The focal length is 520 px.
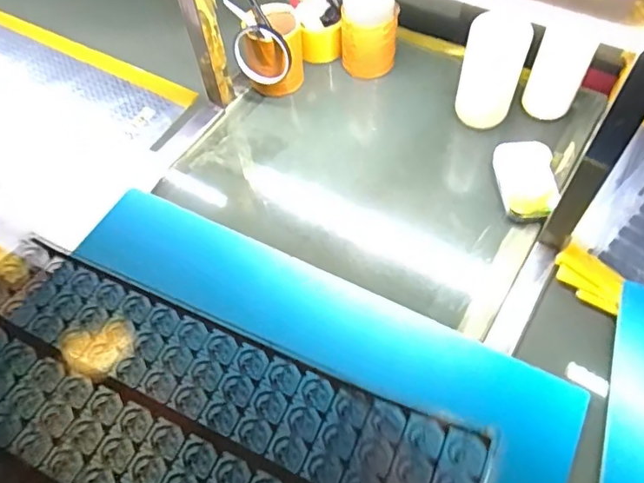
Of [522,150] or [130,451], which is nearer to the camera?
[130,451]

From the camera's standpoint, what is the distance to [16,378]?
21.48 inches

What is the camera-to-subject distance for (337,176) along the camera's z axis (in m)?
0.72

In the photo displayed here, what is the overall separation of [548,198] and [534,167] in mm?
45

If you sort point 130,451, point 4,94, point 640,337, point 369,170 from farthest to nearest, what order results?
point 4,94
point 369,170
point 640,337
point 130,451

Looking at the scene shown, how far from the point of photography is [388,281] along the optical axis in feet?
2.00

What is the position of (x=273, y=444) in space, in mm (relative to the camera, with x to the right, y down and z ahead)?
(-48, 200, 516)

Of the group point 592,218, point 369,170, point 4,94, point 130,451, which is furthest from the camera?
point 4,94

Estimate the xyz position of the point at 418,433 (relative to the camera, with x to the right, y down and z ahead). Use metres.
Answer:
(0.092, 0.183, 0.498)

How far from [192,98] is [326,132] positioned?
0.663ft

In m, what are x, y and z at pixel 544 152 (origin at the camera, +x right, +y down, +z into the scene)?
(0.275, -0.110, 0.649)

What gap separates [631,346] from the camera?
0.57m

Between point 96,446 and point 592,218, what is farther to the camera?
point 592,218

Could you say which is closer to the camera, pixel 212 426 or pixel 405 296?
pixel 212 426

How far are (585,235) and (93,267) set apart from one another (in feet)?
1.94

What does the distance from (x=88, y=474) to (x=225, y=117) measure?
480 millimetres

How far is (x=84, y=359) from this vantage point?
1.860ft

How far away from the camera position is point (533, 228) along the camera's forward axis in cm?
63.5

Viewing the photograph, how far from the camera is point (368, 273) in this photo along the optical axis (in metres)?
0.61

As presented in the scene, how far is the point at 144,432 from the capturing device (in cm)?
52.5

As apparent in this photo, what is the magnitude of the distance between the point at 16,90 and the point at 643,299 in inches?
35.83

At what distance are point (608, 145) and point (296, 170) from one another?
1.270ft

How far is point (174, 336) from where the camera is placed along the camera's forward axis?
0.58m
